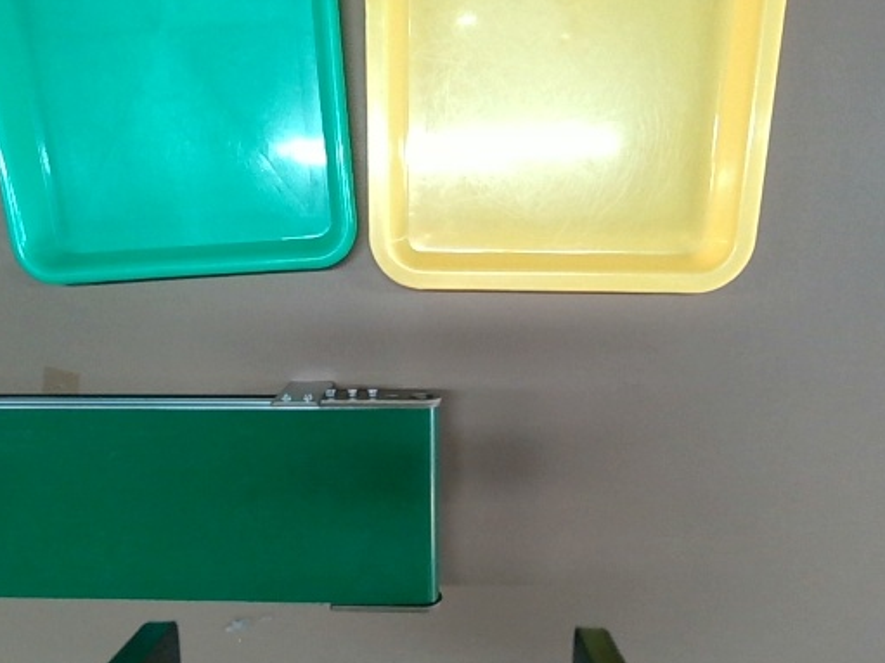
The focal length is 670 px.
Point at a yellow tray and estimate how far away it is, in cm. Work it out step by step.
Position in the image: (570, 130)
Endpoints: (369, 137), (768, 137)
Apparent size = 768 − 369 = 399 px
Real size ≈ 26.5 cm
Distance = focal length × real size ÷ apparent size = 670 × 26.5 ÷ 399 = 44.5 cm
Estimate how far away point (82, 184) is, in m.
0.49
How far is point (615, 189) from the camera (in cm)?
47.6
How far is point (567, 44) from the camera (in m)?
0.45
